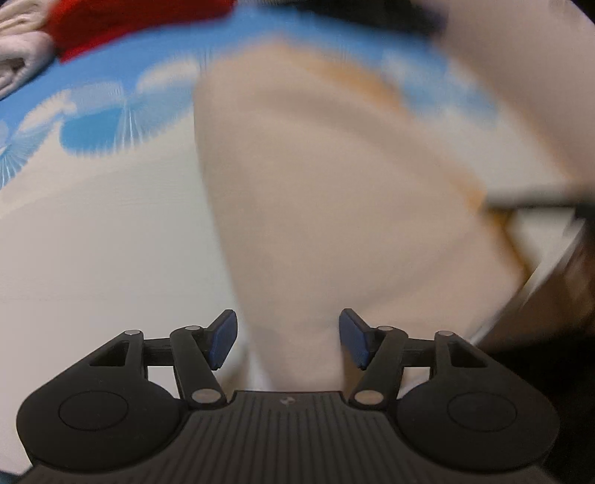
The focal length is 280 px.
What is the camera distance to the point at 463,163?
1.359 feet

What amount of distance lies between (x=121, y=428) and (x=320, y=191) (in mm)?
187

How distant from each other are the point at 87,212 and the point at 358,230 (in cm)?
30.5

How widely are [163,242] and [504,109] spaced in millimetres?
1040

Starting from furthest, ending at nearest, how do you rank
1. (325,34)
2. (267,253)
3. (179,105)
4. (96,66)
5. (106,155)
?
(325,34) > (96,66) > (179,105) > (106,155) > (267,253)

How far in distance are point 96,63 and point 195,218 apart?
0.640 meters

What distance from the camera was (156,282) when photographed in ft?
0.802

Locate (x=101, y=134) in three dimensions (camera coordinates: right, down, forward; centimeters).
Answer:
(-29.7, -17.9, 33.7)

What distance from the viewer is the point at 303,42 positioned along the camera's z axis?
1.942 feet

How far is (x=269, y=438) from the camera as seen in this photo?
48mm

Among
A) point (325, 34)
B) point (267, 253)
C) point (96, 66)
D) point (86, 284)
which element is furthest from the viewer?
point (325, 34)

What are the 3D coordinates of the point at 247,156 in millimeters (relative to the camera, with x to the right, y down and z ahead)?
(-33, -71, 206)

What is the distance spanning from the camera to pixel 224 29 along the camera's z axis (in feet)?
1.980

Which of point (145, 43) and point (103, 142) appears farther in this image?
point (145, 43)

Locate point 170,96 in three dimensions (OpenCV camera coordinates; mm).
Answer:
(-205, -261, 396)

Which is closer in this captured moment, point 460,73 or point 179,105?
point 179,105

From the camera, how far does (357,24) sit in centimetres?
76.7

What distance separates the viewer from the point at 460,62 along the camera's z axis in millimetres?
752

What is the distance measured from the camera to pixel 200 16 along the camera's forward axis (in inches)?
24.53

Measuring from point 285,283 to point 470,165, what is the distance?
1.477 ft

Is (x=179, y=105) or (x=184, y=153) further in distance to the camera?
(x=179, y=105)

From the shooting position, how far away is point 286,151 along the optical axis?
0.207m

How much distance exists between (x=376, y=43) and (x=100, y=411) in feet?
3.302
